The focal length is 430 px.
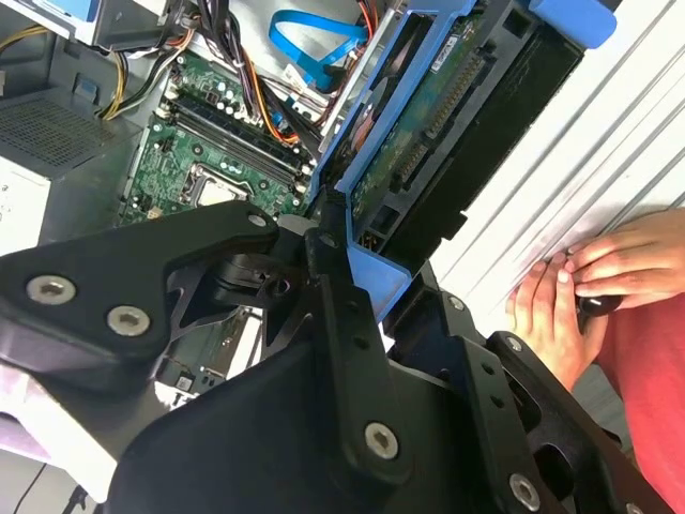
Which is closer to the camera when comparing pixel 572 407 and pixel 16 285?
pixel 16 285

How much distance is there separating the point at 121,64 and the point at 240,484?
416 mm

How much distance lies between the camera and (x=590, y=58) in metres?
0.392

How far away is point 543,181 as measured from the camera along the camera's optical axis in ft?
1.486

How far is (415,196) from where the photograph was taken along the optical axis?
0.116m

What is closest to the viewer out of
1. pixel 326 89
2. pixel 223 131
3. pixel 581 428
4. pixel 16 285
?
pixel 16 285

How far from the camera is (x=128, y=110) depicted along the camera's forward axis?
428 millimetres

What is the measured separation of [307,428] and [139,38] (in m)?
0.330

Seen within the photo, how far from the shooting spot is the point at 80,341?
2.44 inches

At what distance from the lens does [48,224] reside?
1.100 ft

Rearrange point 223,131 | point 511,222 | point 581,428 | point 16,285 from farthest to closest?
1. point 511,222
2. point 223,131
3. point 581,428
4. point 16,285

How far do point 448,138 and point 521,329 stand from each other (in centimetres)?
46.1

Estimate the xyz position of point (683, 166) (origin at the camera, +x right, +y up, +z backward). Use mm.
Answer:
(357, 91, -437)

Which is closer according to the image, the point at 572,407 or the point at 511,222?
the point at 572,407

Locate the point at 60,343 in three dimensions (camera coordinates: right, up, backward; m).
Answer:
(-0.041, -0.013, -0.061)

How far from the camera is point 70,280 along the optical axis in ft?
0.229

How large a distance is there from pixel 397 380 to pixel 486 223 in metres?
0.426

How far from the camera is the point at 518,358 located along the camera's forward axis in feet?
0.373

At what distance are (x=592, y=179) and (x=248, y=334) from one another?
0.426 m

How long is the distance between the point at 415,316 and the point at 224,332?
391 millimetres

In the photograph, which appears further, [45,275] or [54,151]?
[54,151]

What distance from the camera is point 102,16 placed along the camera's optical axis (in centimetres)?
25.4

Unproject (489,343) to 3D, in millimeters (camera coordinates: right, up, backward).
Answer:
(43, -26, -121)
